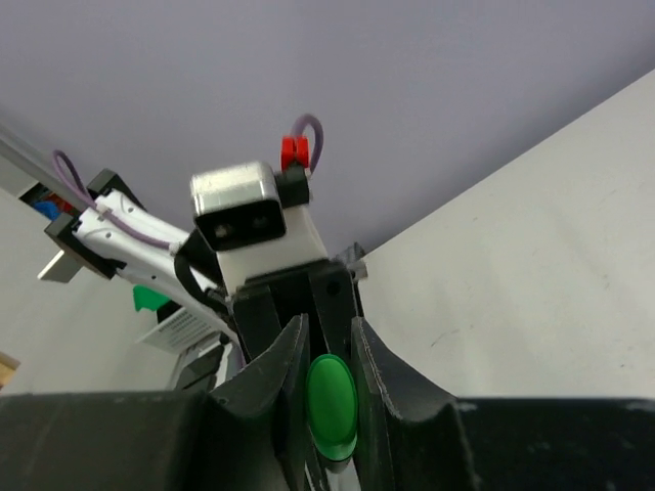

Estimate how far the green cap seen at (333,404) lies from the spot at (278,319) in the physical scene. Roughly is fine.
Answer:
11 cm
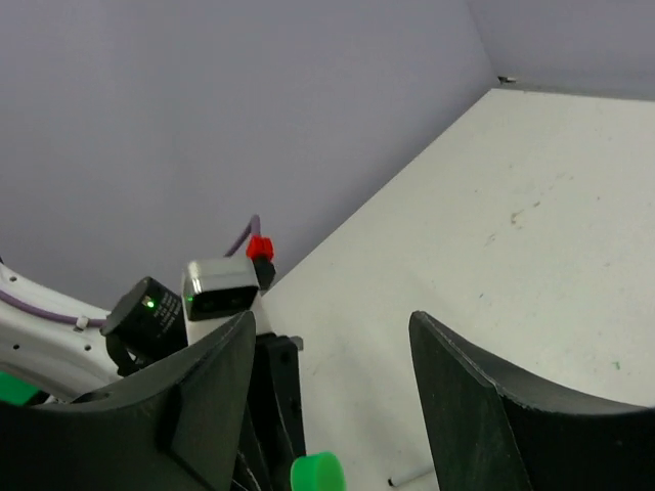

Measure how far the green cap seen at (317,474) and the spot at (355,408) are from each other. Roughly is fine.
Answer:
33 cm
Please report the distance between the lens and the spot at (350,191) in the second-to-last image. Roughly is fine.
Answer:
73 cm
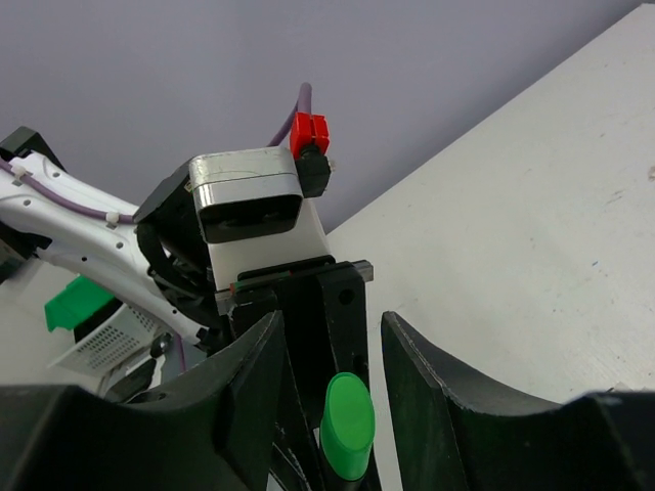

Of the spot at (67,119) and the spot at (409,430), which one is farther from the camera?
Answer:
the spot at (67,119)
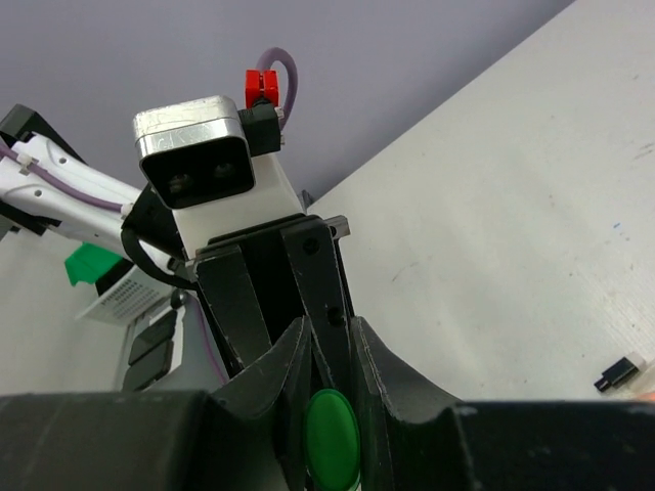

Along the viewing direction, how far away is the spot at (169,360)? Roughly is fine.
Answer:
75 cm
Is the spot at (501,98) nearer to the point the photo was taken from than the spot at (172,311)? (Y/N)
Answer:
Y
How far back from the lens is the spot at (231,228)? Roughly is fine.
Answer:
19 cm
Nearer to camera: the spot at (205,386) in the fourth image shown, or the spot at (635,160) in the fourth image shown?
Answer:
the spot at (635,160) in the fourth image shown
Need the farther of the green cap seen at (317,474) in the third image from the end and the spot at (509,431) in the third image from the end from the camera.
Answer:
the green cap seen at (317,474) in the third image from the end
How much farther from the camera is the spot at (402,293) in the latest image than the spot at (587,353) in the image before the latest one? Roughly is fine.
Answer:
16 cm
